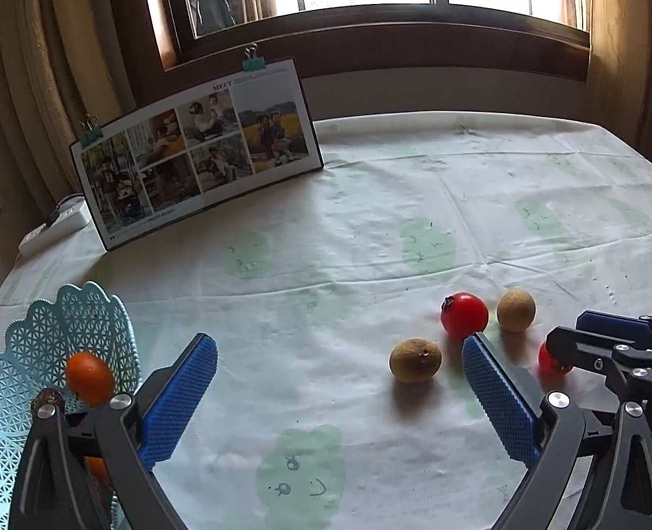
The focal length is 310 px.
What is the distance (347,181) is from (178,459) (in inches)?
11.66

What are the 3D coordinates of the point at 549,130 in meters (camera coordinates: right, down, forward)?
(0.376, -0.223, 0.377)

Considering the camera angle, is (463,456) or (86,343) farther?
(86,343)

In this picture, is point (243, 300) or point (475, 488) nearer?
point (475, 488)

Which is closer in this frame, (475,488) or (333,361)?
(475,488)

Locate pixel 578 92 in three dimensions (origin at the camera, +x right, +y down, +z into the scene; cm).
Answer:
(72.3, -48.8, 54.3)

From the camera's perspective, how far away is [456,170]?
310 mm

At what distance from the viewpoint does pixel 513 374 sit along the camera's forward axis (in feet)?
0.25

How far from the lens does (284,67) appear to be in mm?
297

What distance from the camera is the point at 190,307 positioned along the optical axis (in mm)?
225

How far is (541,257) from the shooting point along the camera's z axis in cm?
20.3

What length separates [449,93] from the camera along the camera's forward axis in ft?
2.00

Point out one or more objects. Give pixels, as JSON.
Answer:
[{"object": "basket", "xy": [16, 373]}]

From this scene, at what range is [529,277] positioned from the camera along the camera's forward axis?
0.631 feet

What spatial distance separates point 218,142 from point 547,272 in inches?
13.59

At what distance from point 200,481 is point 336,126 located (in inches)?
16.93

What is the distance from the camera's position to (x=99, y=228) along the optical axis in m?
0.30

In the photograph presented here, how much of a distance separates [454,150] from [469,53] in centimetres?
44.9
